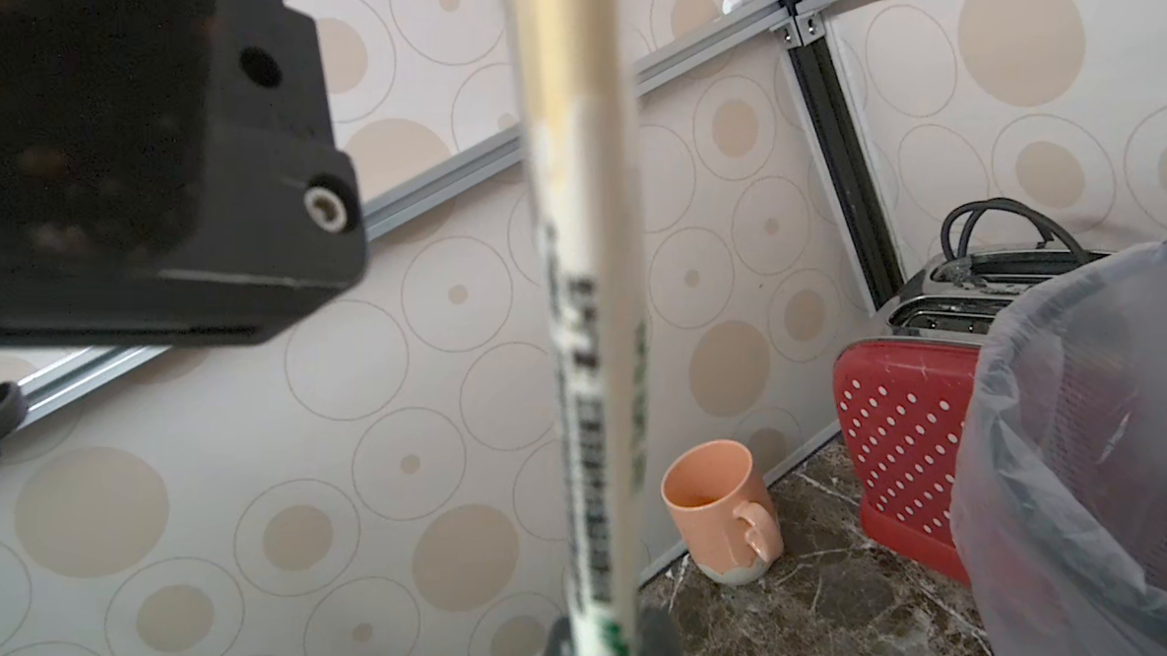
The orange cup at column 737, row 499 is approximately 8 cm in width.
